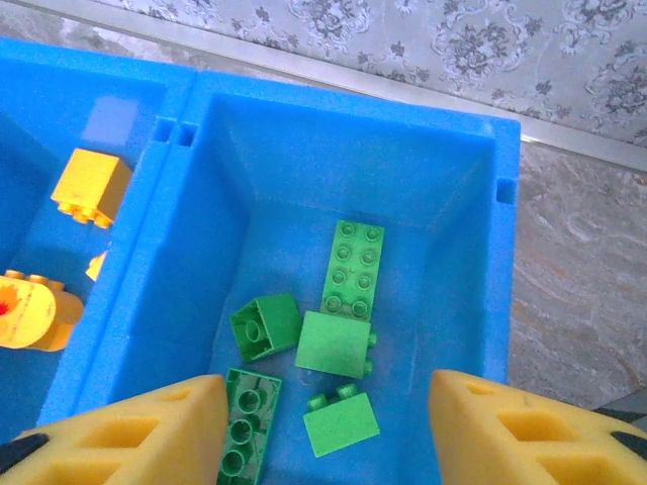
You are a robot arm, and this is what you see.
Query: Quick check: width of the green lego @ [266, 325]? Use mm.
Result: 42 millimetres
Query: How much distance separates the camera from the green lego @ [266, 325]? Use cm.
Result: 22.2 centimetres
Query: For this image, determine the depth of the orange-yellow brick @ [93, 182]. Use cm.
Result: 25.2 centimetres
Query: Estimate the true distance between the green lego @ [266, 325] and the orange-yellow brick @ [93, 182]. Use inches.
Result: 5.8 inches
